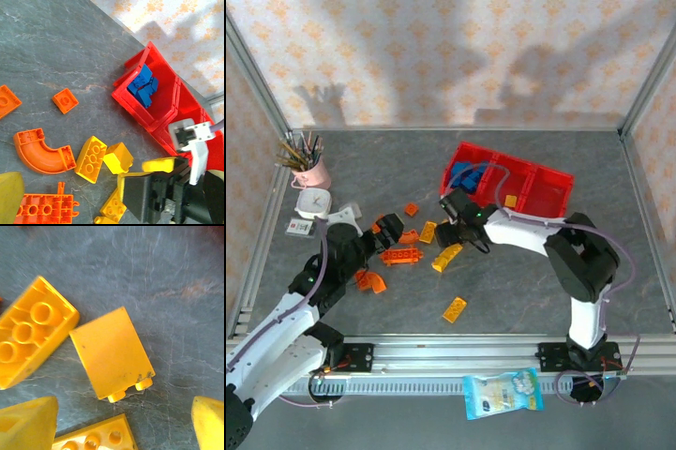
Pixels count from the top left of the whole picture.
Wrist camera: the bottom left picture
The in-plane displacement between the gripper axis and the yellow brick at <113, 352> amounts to 0.6cm left and 2.5cm up.
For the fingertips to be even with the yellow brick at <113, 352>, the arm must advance 1.1cm.
